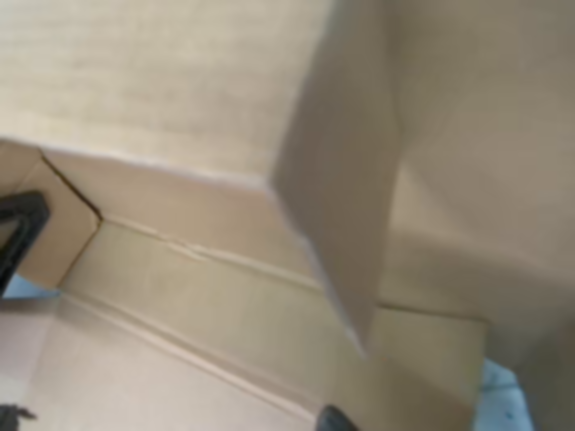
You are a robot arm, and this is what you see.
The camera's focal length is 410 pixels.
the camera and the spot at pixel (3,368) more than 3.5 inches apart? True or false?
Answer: True
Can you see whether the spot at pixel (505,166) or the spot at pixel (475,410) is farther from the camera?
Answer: spot at pixel (475,410)
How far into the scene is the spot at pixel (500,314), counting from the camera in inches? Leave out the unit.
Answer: 6.1
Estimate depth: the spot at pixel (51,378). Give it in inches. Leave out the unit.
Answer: 7.9
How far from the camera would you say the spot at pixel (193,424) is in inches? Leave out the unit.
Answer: 7.3
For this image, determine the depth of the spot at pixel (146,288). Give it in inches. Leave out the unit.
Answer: 8.1
